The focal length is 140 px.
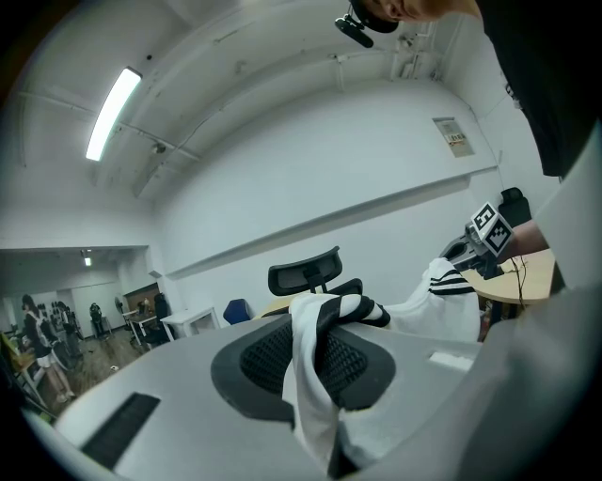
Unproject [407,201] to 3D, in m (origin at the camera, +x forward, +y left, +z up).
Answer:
(1.231, -1.082, 0.395)

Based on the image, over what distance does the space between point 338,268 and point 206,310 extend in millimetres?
2293

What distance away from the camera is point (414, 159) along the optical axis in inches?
44.14

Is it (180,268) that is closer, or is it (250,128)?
(250,128)

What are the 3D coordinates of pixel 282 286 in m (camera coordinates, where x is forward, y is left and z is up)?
(0.579, 0.079, -0.194)

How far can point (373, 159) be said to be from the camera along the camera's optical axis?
4.038 ft

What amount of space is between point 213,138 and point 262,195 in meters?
1.31

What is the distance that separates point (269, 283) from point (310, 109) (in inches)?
78.03

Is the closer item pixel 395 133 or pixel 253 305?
pixel 395 133

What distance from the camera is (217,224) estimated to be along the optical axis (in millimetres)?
1727

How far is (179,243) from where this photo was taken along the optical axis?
198.1 centimetres

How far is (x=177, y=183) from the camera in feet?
6.61

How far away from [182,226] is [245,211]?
4.399ft

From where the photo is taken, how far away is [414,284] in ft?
4.06

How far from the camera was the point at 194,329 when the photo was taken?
2.08 metres

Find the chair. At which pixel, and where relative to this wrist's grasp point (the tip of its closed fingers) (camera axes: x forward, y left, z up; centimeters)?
(303, 275), offset (43.9, 0.1, -8.7)

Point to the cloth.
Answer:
(314, 376)

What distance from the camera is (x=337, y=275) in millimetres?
640

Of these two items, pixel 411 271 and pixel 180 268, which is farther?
pixel 180 268
